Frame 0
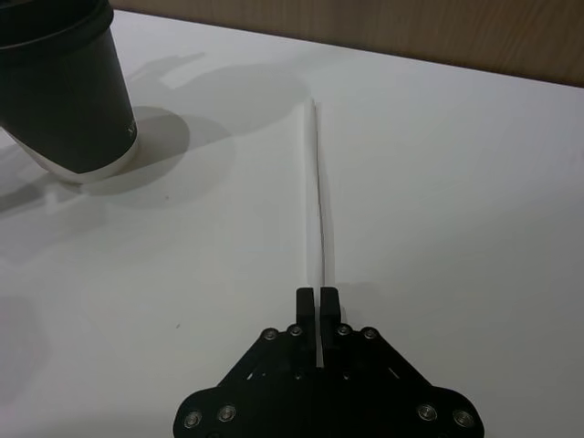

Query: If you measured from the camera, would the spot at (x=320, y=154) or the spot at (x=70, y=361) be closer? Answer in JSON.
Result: {"result": "spot at (x=70, y=361)"}
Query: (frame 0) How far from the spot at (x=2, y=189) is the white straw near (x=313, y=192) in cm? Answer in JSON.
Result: {"result_cm": 20.0}
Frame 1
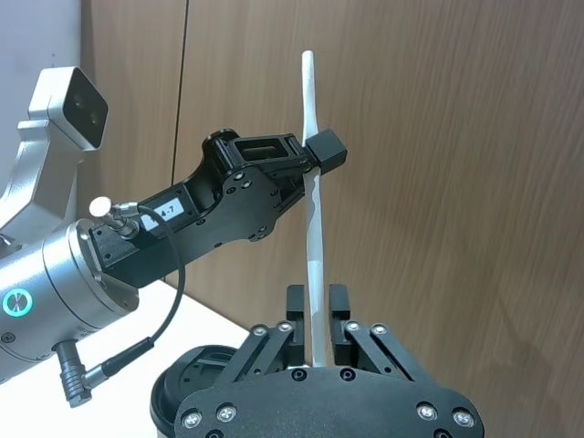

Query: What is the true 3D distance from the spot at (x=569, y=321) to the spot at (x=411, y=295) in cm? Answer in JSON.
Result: {"result_cm": 13.7}
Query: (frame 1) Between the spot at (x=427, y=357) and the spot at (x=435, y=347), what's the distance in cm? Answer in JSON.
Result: {"result_cm": 1.5}
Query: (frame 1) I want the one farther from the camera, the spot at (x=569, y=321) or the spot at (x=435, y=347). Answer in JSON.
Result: {"result": "spot at (x=435, y=347)"}
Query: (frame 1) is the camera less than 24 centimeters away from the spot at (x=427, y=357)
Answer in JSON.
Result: {"result": false}
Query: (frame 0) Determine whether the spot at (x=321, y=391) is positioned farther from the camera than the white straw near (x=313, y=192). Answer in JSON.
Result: {"result": false}
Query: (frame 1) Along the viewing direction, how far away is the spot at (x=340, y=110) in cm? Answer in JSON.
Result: {"result_cm": 41.4}
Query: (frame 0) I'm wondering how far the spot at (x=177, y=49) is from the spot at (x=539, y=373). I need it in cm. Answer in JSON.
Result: {"result_cm": 37.0}
